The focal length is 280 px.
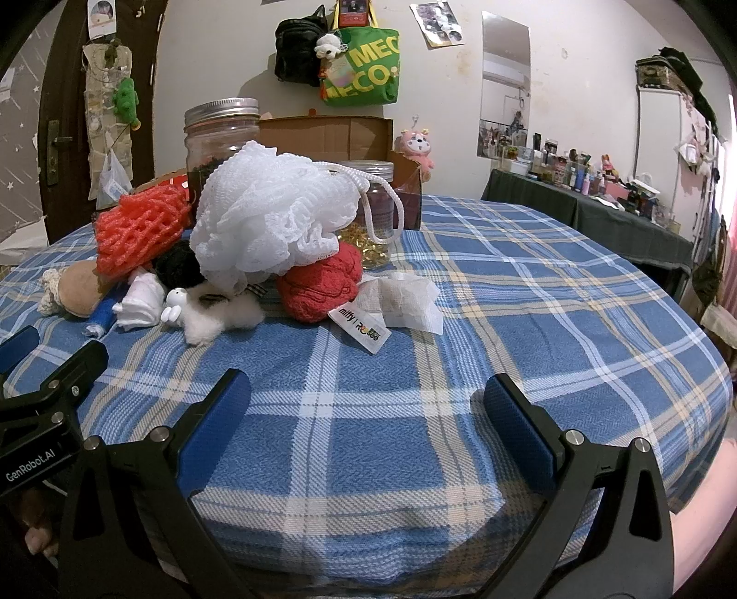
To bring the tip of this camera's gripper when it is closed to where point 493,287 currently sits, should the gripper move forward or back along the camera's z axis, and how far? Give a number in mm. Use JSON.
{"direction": "forward", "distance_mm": 62}

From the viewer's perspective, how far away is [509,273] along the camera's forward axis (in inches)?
8.34

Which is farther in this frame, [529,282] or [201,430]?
[529,282]

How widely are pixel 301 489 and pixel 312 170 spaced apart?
12.5cm

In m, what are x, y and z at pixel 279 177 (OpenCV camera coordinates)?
(-0.037, -0.050, 0.112)

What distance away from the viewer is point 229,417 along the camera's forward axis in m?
0.085

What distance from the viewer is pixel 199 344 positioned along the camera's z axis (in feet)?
0.416

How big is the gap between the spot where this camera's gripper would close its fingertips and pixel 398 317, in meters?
0.034

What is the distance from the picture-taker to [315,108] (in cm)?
112.3

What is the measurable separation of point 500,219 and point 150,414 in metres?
0.449

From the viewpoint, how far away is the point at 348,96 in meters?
0.973

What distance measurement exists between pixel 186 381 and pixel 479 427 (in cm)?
12.5

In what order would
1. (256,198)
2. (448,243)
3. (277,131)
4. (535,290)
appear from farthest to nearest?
(277,131) → (448,243) → (535,290) → (256,198)

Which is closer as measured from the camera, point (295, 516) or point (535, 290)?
point (295, 516)

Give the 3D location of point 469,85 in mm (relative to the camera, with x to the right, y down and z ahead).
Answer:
(512, -1030, 1058)

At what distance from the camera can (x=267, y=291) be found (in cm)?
17.4

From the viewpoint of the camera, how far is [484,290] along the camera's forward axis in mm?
188

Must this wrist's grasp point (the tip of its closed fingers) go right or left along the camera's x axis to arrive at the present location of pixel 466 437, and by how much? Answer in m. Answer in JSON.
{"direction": "right", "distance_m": 0.036}

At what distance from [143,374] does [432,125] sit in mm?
1437

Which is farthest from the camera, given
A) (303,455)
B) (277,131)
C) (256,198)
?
(277,131)

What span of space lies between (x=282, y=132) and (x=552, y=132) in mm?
1507

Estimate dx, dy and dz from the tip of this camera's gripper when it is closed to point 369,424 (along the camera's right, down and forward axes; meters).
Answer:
(0.000, 0.011, -0.033)

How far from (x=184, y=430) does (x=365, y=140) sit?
52.6 centimetres

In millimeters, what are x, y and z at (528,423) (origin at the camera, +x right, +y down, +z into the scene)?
(51, 41, 72)

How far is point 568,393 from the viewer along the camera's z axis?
0.104 m

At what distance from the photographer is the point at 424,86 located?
1075mm
